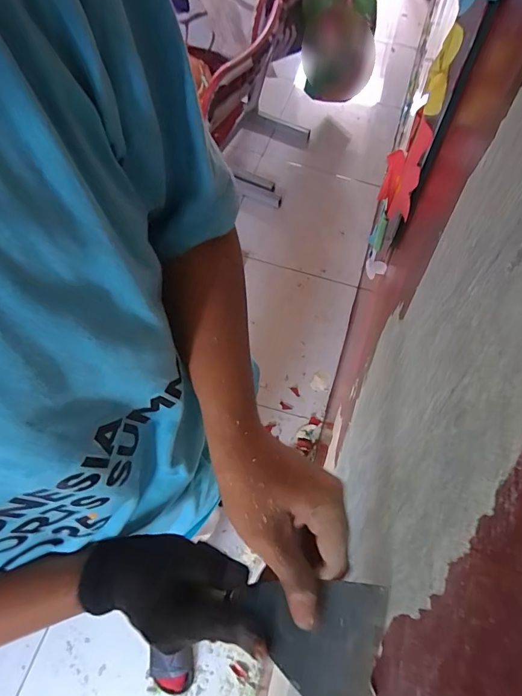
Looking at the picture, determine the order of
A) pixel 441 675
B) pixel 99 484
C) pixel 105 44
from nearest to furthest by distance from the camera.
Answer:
pixel 441 675, pixel 105 44, pixel 99 484

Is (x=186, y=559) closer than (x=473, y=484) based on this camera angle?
No

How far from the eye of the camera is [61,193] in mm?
164

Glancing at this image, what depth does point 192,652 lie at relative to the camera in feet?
3.52

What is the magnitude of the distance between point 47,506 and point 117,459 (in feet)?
0.16

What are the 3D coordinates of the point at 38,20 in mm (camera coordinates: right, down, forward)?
(-69, -105, 144)

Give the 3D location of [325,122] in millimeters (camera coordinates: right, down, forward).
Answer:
(352, -1127, 2009)

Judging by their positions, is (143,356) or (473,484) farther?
(143,356)

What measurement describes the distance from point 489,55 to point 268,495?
0.47m

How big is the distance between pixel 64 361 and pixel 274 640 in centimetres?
20.9

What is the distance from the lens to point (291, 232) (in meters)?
1.83

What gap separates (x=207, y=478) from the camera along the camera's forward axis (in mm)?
452

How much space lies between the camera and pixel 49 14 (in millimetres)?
144

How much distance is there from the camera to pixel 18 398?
183 mm

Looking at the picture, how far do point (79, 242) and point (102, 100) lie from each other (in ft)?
0.18

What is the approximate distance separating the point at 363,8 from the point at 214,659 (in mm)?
2201

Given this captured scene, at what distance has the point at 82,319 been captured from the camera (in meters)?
0.19

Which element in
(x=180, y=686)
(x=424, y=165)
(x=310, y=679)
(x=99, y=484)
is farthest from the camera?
(x=180, y=686)

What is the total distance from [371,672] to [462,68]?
1.833 ft

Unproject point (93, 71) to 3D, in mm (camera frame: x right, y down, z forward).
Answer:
(-60, -102, 162)

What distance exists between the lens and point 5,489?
22.6cm

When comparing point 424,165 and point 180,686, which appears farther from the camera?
point 180,686

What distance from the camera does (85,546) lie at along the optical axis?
323 millimetres
